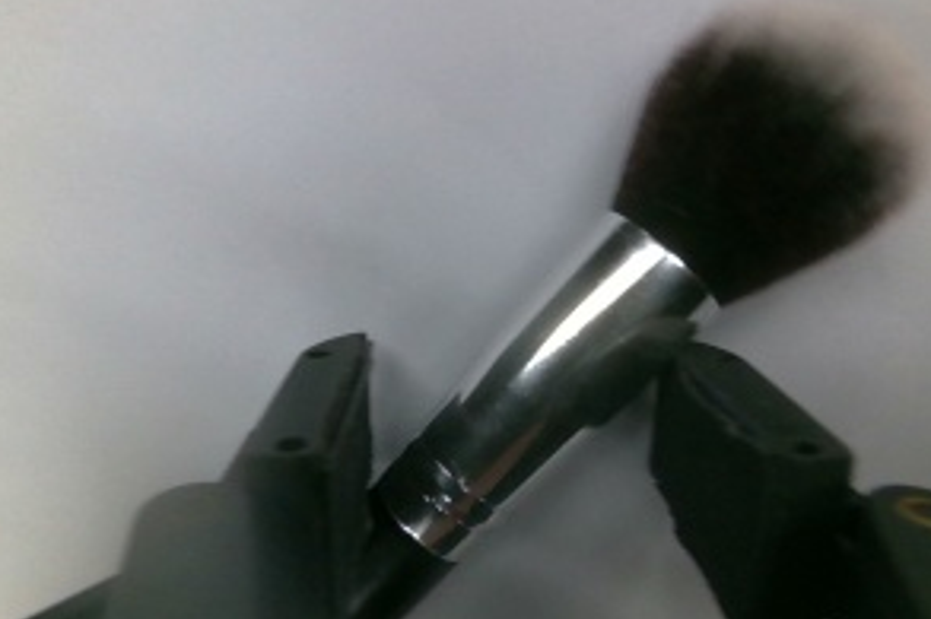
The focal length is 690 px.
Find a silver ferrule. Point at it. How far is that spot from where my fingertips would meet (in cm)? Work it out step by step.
Where the fingertips would meet: pixel (507, 384), depth ≈ 11.2 cm
Silver ferrule: pixel (506, 420), depth ≈ 9.2 cm
Forward = object depth − fingertip depth = 9.2 − 11.2 = -2.0 cm
Right of the fingertips ≈ -0.2 cm
Down from the fingertips ≈ 0.4 cm
Straight-line distance = √(forward² + right² + down²) = √((-2.0)² + (-0.2)² + 0.4²) = 2.0 cm
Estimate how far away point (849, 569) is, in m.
0.064
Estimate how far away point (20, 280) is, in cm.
11.0
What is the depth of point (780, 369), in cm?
10.4
